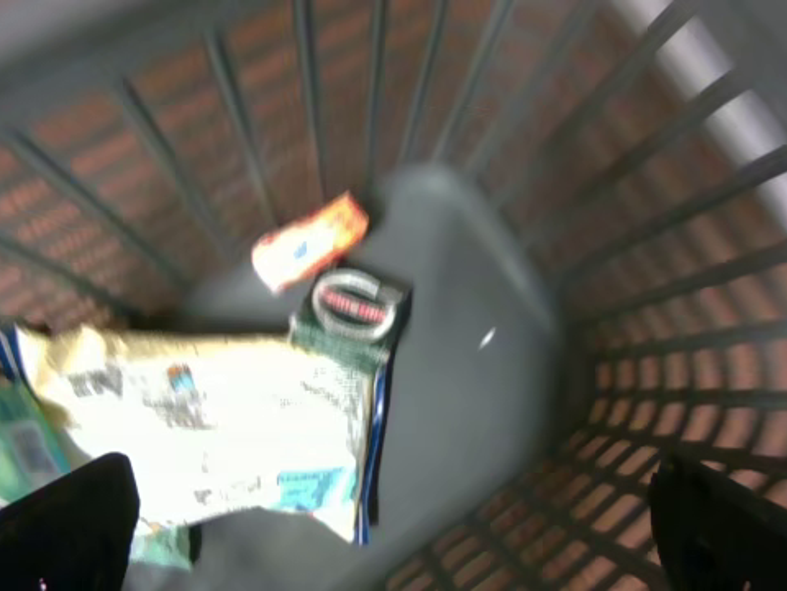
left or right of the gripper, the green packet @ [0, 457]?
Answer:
Left.
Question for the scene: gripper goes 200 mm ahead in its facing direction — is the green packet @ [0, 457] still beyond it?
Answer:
Nope.
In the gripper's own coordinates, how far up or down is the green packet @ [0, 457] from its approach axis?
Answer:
Down 106 mm.
